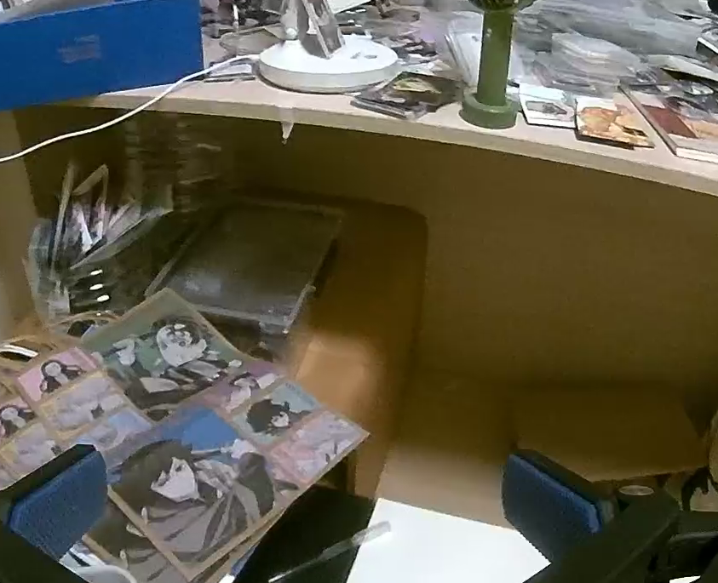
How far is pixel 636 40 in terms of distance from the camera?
69.5 cm

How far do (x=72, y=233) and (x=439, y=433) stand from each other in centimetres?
75.6

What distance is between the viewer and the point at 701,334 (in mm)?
1124

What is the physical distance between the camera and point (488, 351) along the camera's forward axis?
1.264 meters

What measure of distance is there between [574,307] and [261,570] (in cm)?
86.6

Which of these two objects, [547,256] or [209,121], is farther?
[547,256]

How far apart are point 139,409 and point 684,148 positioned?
55.1 centimetres

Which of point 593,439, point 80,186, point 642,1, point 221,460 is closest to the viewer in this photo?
point 221,460

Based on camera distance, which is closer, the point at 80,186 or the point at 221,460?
the point at 221,460

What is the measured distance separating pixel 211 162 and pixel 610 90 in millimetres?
534

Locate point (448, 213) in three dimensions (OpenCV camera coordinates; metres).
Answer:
(0.161, -0.141, 1.138)

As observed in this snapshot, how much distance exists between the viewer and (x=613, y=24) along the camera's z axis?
71.8cm

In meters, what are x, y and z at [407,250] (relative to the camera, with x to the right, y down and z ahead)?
(0.082, -0.069, 1.072)

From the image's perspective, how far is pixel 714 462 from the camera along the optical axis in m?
0.984

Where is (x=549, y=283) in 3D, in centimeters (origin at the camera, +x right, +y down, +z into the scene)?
(35.8, -1.6, 116.0)

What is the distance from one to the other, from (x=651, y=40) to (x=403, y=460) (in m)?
0.807

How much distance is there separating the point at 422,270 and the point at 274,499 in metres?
0.671

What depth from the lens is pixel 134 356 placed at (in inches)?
23.90

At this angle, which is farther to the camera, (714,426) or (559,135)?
(714,426)

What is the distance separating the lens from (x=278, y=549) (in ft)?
1.659

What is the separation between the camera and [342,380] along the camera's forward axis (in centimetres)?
77.4

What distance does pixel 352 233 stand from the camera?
101.8cm

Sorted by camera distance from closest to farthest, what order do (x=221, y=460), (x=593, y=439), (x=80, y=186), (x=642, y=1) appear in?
(x=221, y=460), (x=80, y=186), (x=642, y=1), (x=593, y=439)
